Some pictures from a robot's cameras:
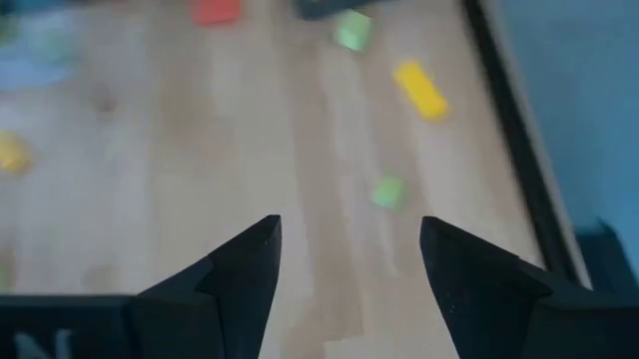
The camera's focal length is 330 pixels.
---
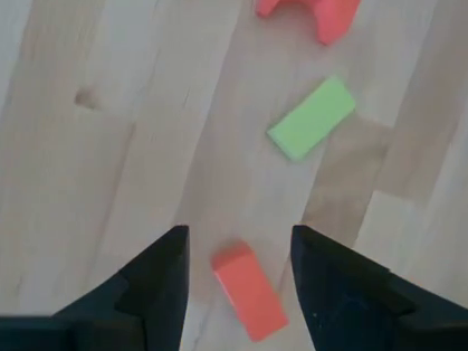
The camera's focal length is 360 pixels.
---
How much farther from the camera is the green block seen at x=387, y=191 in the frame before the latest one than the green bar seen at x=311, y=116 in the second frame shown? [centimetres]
10.1 centimetres

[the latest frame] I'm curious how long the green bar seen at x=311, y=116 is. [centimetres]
Roughly 6.5 centimetres

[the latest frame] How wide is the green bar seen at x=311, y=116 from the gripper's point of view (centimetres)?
Roughly 3.1 centimetres

